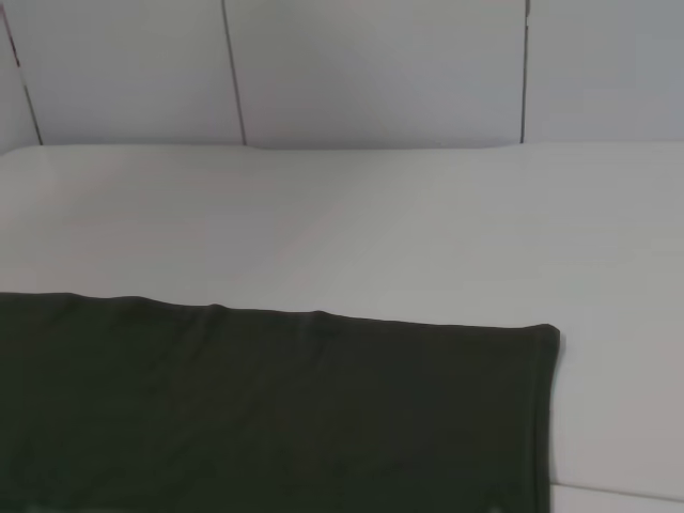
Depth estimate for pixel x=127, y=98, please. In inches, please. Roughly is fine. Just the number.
38
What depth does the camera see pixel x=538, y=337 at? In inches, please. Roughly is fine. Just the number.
17
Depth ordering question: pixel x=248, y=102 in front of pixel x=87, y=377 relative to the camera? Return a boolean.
False
